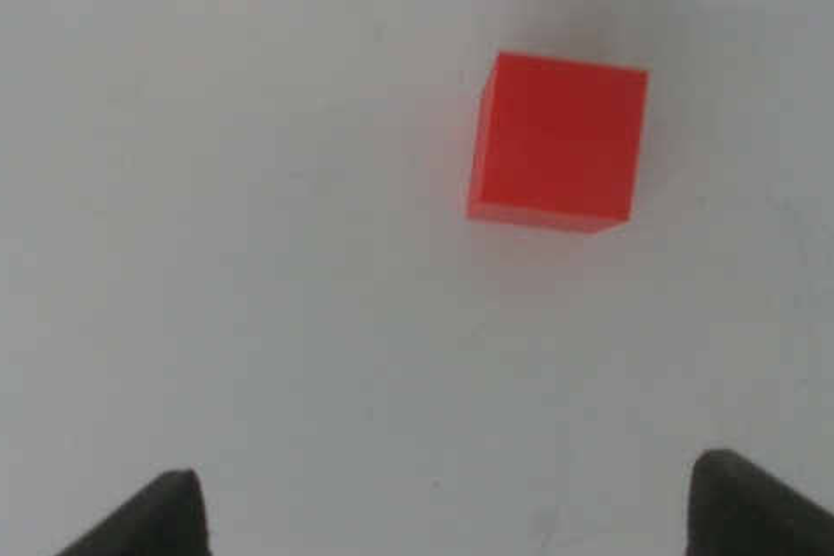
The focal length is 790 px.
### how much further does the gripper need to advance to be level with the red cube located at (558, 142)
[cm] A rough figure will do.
16

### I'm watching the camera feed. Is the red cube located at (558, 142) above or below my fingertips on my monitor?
above

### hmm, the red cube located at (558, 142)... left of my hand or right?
right

